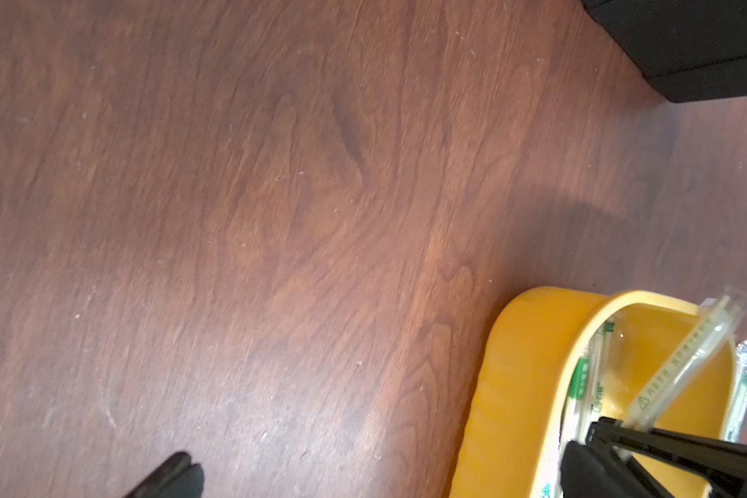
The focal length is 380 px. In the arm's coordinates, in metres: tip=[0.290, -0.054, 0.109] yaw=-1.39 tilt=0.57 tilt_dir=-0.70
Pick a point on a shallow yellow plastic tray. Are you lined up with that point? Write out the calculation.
Shallow yellow plastic tray: pixel (543, 326)
Going straight down, the gripper lands at: (297, 329)
Gap right in the picture ≈ 0.127 m
Gap up in the picture ≈ -0.008 m
Picture right, in the arm's axes = (cos(yaw), sin(yaw)) = (cos(-1.39), sin(-1.39)) = (0.180, -0.984)
Picture up, in the arm's axes = (-sin(yaw), cos(yaw)) = (0.984, 0.180)
Move = gap right × picture right + gap up × picture up = 0.127 × (0.180, -0.984) + (-0.008) × (0.984, 0.180) = (0.015, -0.126) m
New position = tip + move = (0.290, -0.054) + (0.015, -0.126) = (0.305, -0.180) m
Distance to move = √(0.015² + (-0.126)²) = 0.127 m
Lined up (within 0.02 m)? 0.127 ≥ 0.02, so no
